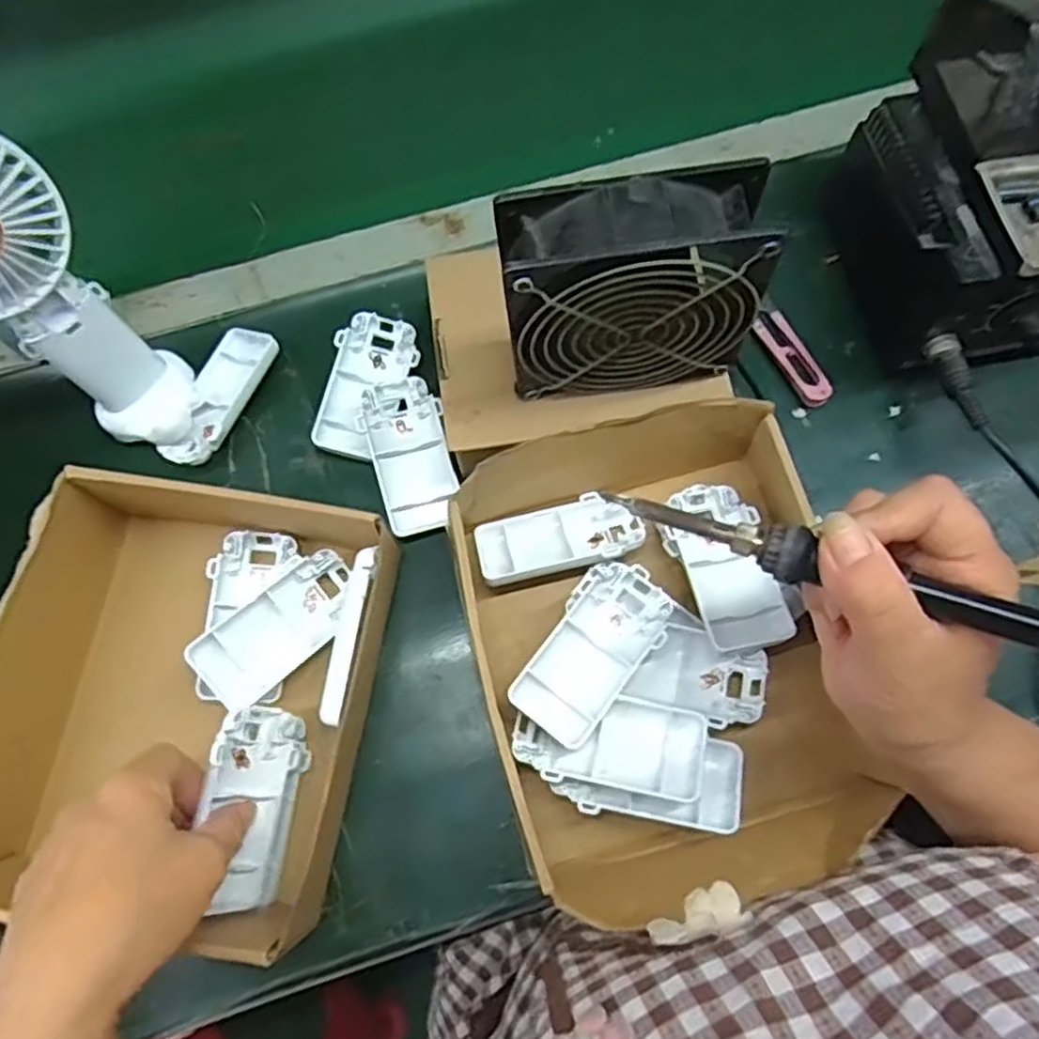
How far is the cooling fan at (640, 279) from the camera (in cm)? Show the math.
Endpoints: (501, 274), (787, 237)
Physical size ≈ 13.9 cm
Apparent size = √((787 − 501)² + (274 − 237)²) = 288 px
Focal length ≈ 720 px
Depth = focal length × physical size ÷ apparent size = 720 × 13.9 ÷ 288 = 34.8 cm
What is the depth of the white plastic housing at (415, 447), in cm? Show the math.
Endpoints: (392, 384), (433, 531)
Physical size ≈ 9.2 cm
Apparent size = √((433 − 392)² + (531 − 384)²) = 153 px
Depth = focal length × physical size ÷ apparent size = 720 × 9.2 ÷ 153 = 43.3 cm
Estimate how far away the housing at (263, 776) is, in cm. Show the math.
Endpoints: (271, 706), (214, 916)
Physical size ≈ 11.1 cm
Apparent size = √((271 − 214)² + (916 − 706)²) = 218 px
Depth = focal length × physical size ÷ apparent size = 720 × 11.1 ÷ 218 = 36.7 cm
